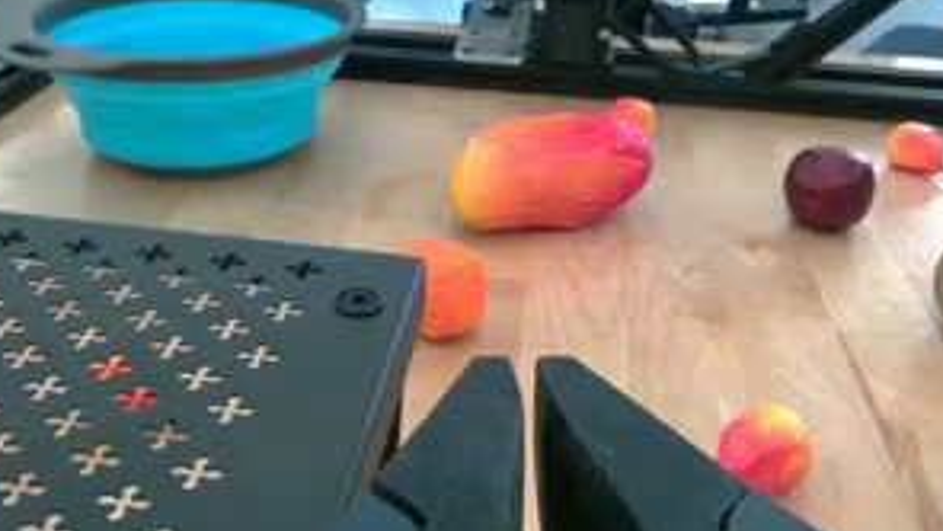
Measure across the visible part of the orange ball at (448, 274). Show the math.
True span ≈ 4.0 cm
Endpoints: (441, 242), (461, 332)
Span in the image = √((461 - 441)² + (332 - 242)²) = 92 px
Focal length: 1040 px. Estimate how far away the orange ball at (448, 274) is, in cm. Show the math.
Distance from the camera = focal length · true span / span in the image = 1040 · 4.0 / 92 = 45.2 cm
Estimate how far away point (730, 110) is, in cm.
73.5
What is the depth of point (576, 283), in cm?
49.6
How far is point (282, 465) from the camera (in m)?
0.154
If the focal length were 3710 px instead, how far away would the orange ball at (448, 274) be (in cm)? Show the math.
Distance from the camera = focal length · true span / span in the image = 3710 · 4.0 / 92 = 161.3 cm
